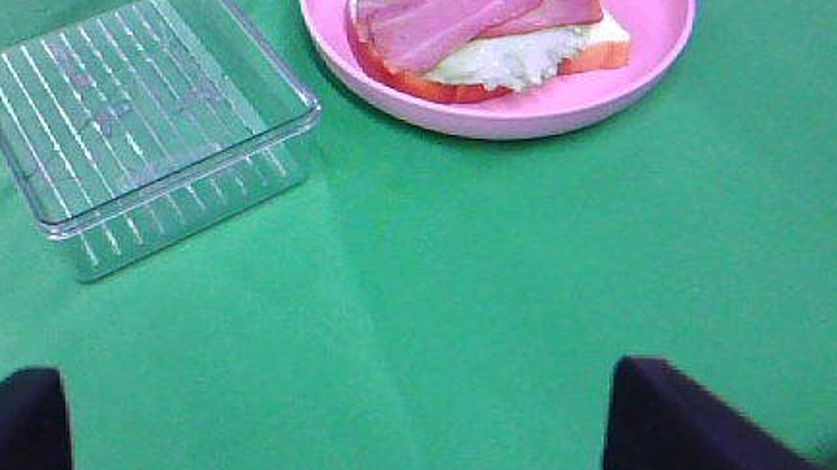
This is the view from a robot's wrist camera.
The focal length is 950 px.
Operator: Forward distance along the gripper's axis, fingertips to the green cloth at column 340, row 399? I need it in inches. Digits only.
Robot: 9.2
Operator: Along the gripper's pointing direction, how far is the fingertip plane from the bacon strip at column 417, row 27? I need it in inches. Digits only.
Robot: 15.3
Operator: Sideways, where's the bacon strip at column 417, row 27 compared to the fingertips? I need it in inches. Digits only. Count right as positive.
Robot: +1.9
